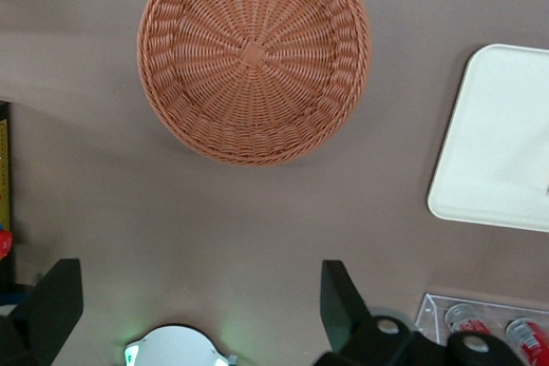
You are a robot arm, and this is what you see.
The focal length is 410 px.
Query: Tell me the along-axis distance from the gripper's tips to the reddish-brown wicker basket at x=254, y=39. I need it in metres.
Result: roughly 0.410 m
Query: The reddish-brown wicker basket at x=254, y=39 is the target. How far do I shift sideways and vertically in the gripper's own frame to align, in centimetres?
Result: right by 4.1 cm / up by 11.5 cm
